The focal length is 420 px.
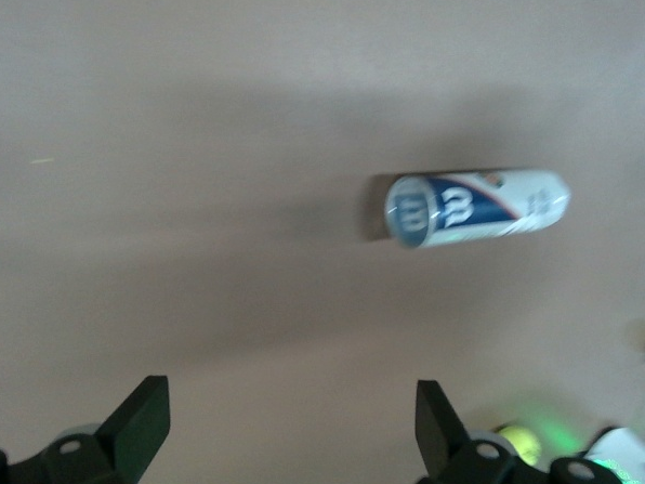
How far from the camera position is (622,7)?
533 mm

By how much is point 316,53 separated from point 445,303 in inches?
13.86

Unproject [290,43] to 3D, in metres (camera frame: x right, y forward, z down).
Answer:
(-0.028, 0.362, -0.171)

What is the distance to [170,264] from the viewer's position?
375 mm

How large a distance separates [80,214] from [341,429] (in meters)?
0.40

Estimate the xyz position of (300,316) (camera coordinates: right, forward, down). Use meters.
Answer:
(-0.024, 0.457, 0.081)

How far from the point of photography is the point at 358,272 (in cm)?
47.5

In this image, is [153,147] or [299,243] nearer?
[153,147]

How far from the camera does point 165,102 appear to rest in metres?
0.33

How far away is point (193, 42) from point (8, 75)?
0.424 ft

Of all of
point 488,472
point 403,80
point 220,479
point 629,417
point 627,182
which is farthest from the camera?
point 629,417

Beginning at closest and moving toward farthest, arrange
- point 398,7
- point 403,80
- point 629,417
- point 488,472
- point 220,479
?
1. point 488,472
2. point 398,7
3. point 403,80
4. point 220,479
5. point 629,417

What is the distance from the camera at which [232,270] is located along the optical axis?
0.40 m

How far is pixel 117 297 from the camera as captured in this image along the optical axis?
1.191 ft

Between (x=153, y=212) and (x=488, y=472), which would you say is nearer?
(x=488, y=472)

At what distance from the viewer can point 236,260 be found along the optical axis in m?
0.40

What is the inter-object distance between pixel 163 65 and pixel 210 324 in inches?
9.27

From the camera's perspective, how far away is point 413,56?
42.1 cm

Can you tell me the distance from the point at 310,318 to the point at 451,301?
0.21 metres

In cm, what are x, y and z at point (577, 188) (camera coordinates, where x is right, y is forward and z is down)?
(37.1, 60.9, -7.7)

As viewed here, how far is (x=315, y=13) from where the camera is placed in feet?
1.19

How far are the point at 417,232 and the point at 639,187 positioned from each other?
1.613 ft

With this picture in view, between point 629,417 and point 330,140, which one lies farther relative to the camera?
point 629,417
